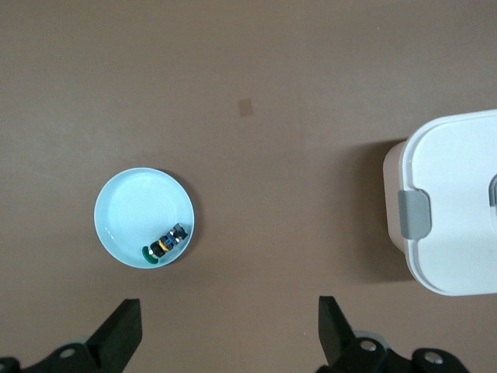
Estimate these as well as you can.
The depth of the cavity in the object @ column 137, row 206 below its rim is 16 mm.
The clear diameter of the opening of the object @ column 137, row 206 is 172 mm.
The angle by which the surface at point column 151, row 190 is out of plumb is 89 deg.
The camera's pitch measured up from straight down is 5 deg.
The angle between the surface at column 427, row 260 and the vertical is 87 deg.
